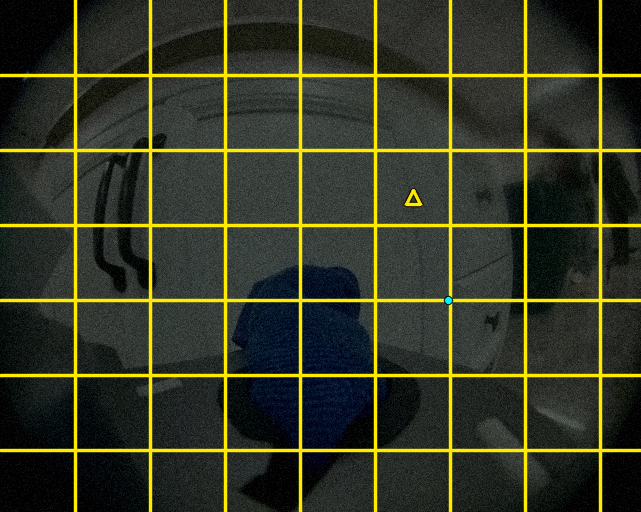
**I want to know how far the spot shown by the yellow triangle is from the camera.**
13.7 cm

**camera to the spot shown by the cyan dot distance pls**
14.6 cm

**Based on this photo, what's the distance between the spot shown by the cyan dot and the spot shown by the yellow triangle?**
12.8 cm

